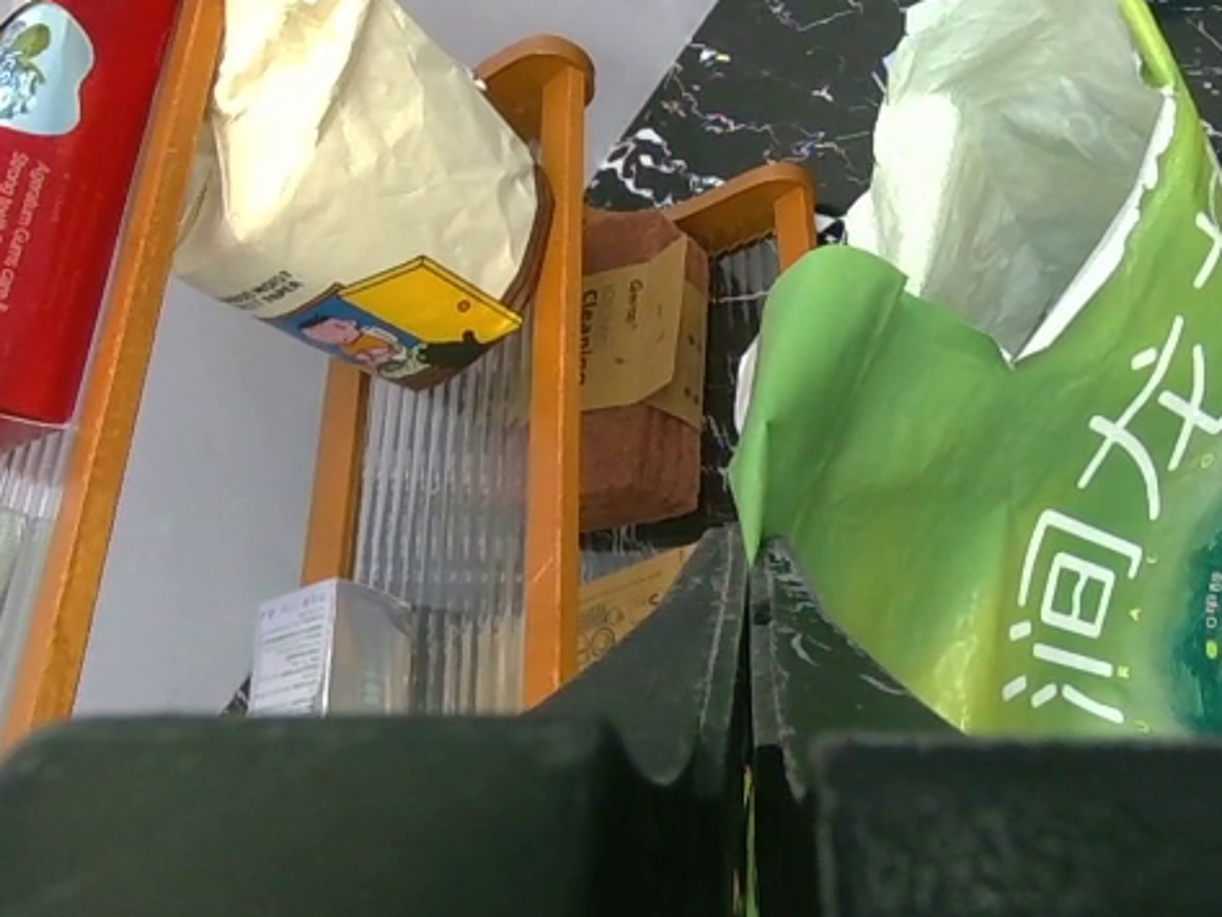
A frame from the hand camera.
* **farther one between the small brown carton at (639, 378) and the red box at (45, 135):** The small brown carton.
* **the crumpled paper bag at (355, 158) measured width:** 12 cm.
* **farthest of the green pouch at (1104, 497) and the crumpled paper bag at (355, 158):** The crumpled paper bag.
